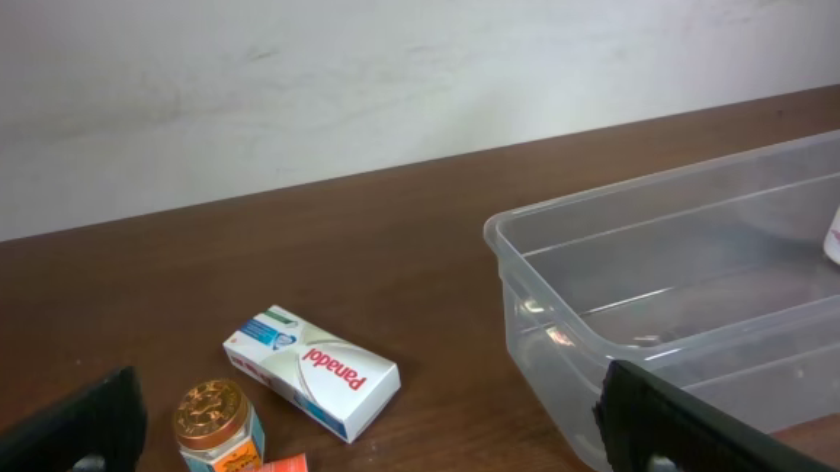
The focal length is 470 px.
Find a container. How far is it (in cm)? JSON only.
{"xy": [218, 426], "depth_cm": 24.0}
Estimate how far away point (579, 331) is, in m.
0.211
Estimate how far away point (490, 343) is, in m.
0.336
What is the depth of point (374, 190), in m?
0.576
